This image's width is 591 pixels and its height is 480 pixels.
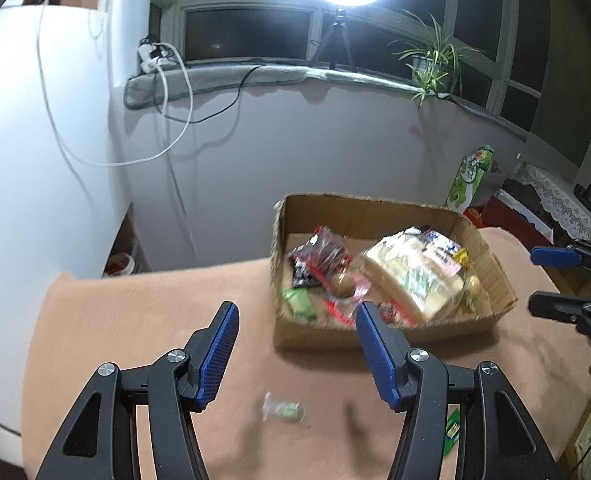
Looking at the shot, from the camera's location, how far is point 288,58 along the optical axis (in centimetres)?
109.3

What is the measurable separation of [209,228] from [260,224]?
15.3cm

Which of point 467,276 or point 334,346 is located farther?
point 467,276

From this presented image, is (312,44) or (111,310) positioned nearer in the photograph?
(111,310)

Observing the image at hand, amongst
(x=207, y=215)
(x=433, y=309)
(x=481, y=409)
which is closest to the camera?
(x=481, y=409)

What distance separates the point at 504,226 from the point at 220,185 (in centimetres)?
93.5

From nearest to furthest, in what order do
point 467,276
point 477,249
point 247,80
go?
point 467,276, point 477,249, point 247,80

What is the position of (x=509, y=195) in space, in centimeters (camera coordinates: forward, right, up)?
(71.7, 84.0, 17.6)

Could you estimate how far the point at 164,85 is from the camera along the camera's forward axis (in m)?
0.420

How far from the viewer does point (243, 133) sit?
0.566 meters

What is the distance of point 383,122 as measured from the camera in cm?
62.3

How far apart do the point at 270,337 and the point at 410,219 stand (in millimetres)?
233

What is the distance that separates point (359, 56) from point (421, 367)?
5.036ft

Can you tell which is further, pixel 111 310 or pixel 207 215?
pixel 207 215

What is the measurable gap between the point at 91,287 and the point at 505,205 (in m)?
1.060

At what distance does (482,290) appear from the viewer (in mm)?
246

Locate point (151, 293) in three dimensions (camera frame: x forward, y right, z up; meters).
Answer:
(0.241, -0.158, -0.058)

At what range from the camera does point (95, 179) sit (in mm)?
384

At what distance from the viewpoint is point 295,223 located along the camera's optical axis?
0.314m

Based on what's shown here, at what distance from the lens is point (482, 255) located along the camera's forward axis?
260 millimetres

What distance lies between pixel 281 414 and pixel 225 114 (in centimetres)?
58.2

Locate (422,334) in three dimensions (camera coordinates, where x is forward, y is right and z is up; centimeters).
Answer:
(18.4, 10.7, -8.0)

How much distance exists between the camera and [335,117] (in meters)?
0.589
